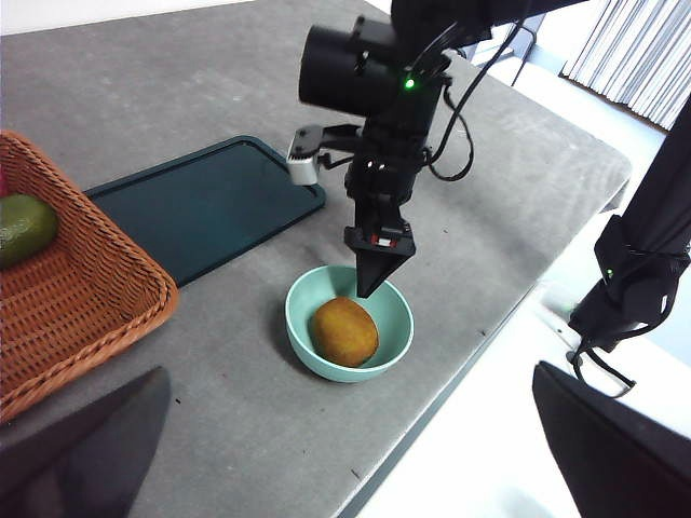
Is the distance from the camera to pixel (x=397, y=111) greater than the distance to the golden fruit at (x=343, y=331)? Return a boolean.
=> False
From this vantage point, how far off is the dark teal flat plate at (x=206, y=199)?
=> 57.8 centimeters
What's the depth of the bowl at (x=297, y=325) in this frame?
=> 46.7 centimeters
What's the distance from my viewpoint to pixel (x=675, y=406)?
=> 53.6 centimeters
